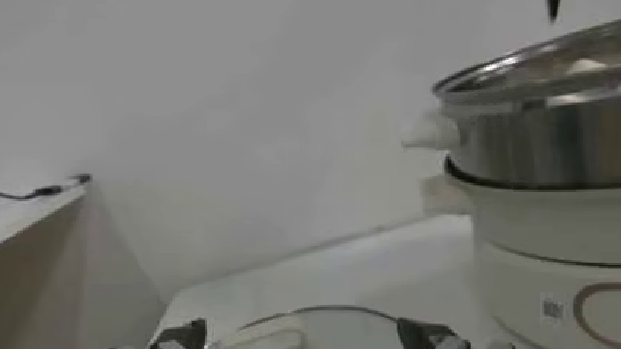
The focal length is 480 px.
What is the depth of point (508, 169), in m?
0.338
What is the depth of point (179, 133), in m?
0.717
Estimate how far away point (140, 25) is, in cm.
67.7
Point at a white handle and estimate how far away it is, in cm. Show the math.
Pixel: (434, 133)
Edge pixels: (406, 130), (460, 130)
Apparent span = 460 - 406 = 54 px
True span ≈ 4.3 cm
Depth = focal length * true span / apparent span = 480 * 4.3 / 54 = 38.2 cm
